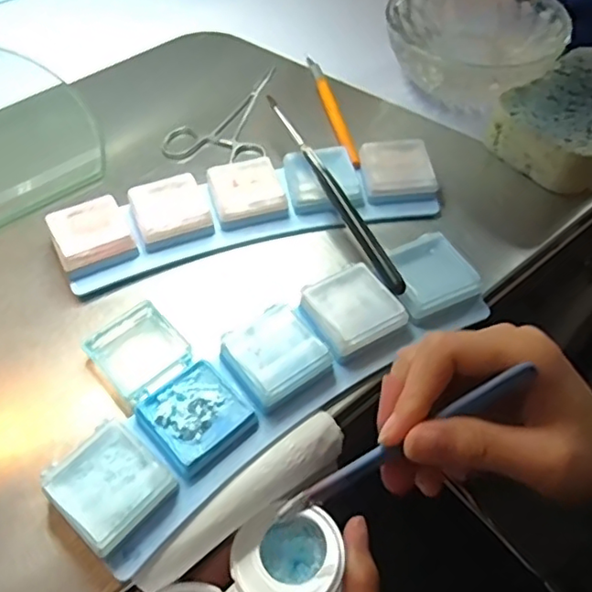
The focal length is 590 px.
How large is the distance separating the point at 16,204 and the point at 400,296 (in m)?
0.243

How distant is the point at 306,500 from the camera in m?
0.243

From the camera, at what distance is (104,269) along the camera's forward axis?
1.072 feet

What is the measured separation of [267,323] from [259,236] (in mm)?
75

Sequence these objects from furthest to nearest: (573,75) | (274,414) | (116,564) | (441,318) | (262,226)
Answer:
(573,75) > (262,226) > (441,318) > (274,414) > (116,564)

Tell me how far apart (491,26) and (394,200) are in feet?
0.597

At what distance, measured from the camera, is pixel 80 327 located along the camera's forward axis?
311mm

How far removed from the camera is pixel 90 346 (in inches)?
11.63

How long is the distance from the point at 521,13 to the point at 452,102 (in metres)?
0.088

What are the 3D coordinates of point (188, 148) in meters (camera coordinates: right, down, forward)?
(-0.073, -0.099, 0.395)

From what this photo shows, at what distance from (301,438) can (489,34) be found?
1.093 ft

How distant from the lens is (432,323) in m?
0.316

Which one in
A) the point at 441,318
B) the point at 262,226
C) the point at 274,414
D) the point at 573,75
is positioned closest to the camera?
the point at 274,414

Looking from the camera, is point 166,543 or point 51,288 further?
point 51,288

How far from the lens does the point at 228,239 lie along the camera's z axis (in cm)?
34.7

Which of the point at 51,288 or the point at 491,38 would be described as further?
the point at 491,38

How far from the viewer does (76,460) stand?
0.254 meters

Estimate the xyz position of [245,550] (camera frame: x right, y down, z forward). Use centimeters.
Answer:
(-2.3, 11.3, 27.0)

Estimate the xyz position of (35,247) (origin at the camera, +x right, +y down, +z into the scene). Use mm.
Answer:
(-153, -29, 343)

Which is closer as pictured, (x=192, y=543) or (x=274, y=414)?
(x=192, y=543)

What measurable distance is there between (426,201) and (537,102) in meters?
0.104

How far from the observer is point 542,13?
1.393ft

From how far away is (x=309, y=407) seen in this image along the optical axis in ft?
0.936
